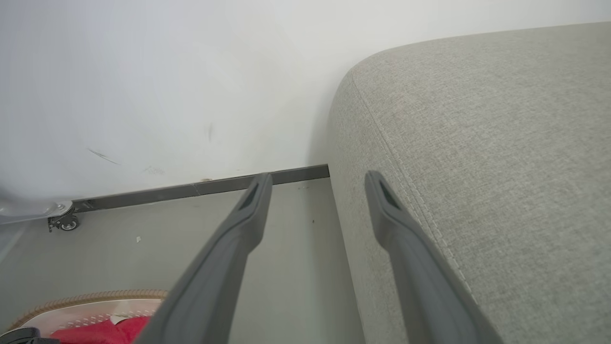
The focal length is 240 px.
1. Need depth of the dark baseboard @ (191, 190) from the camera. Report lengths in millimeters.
622
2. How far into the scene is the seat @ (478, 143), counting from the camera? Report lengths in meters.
0.167
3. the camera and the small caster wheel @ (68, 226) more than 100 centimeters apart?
No.
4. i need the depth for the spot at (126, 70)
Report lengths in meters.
0.391
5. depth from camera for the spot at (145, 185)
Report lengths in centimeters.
59.4
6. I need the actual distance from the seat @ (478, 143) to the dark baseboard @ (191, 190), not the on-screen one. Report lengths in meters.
0.630
